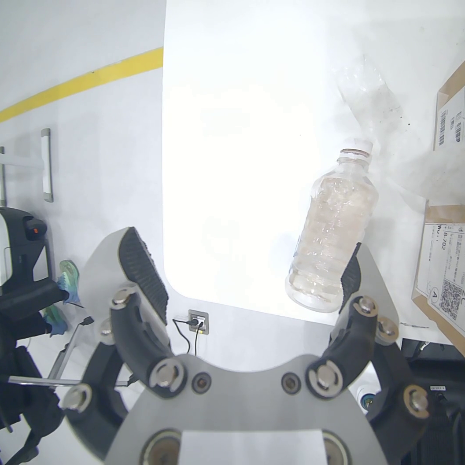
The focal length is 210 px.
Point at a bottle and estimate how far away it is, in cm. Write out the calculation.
Position in the image: (343, 196)
Edges: (305, 307), (363, 139)
Size in pixels = √((363 - 305)² + (307 - 139)²) = 178 px
Real size ≈ 17.8 cm
Depth = focal length · real size / size in pixels = 210 · 17.8 / 178 = 21.0 cm
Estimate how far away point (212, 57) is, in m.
0.28
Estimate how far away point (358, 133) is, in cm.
24.0
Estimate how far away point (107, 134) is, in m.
1.12
